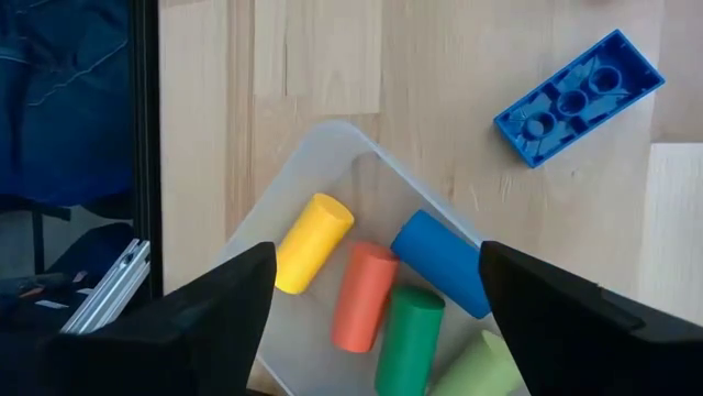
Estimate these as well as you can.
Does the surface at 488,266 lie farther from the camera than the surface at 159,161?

No.

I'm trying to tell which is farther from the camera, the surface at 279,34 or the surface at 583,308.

The surface at 279,34 is further.

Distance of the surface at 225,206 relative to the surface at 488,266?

About 22.2 centimetres apart.

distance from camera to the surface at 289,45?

Its depth is about 24.1 centimetres.

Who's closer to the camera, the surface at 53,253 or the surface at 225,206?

Should be the surface at 225,206.

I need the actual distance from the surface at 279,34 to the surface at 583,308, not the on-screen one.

That's roughly 24.1 centimetres.

